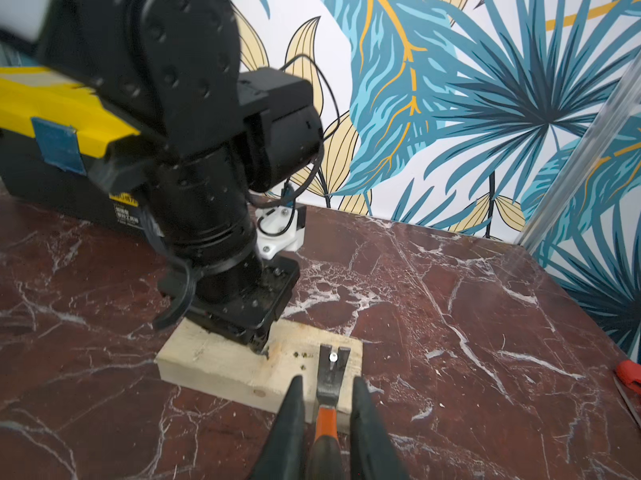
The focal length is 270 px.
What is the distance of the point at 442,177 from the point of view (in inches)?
25.27

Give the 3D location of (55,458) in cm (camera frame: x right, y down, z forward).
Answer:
(-21.3, 16.5, 22.4)

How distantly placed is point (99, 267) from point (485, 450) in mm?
521

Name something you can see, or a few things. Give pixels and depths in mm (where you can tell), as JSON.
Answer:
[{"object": "table", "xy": [468, 291], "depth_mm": 495}, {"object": "wooden block", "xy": [218, 361], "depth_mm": 270}, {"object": "nail", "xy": [333, 356]}]

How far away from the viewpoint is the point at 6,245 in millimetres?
382

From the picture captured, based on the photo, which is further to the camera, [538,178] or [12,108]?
[538,178]

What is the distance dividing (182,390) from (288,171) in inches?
9.38

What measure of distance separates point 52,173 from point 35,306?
18.7 centimetres

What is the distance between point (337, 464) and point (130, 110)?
5.79 inches

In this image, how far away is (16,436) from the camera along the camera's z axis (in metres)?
0.23

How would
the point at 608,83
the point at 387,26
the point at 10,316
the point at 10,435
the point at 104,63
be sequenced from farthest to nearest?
1. the point at 608,83
2. the point at 387,26
3. the point at 10,316
4. the point at 10,435
5. the point at 104,63

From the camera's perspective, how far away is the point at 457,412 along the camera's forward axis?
12.36 inches

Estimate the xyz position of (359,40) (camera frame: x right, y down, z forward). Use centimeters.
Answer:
(7.6, -35.4, 50.6)

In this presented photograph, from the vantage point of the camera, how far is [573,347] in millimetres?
432

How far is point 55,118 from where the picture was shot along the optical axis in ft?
1.14

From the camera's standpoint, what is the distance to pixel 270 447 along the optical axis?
0.206 ft

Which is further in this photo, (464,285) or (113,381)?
(464,285)

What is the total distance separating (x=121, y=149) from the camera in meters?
0.14
